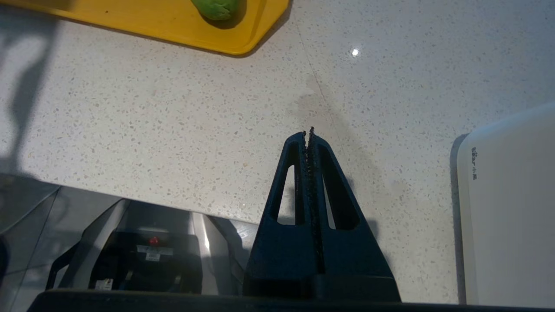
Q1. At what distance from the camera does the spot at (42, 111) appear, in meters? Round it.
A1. 0.32 m.

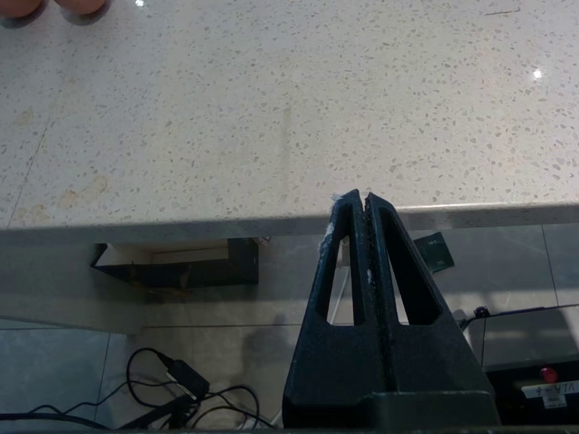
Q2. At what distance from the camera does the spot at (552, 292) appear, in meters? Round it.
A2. 0.97 m.

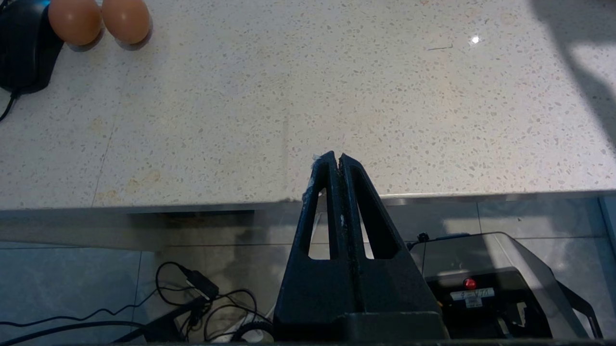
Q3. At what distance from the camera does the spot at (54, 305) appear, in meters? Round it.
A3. 1.13 m.

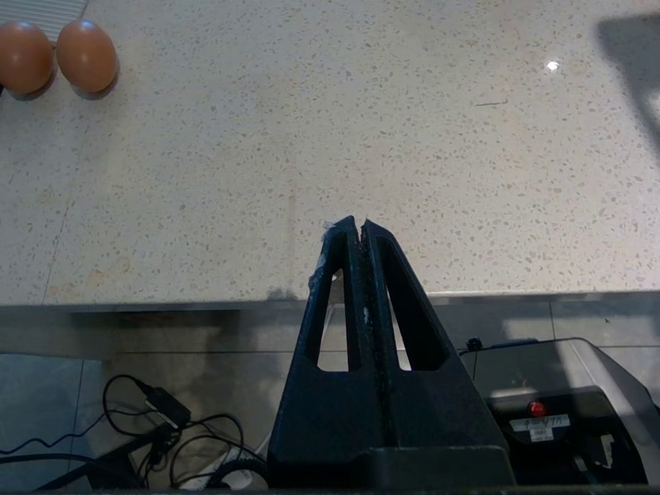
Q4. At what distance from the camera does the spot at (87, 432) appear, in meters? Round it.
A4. 1.12 m.

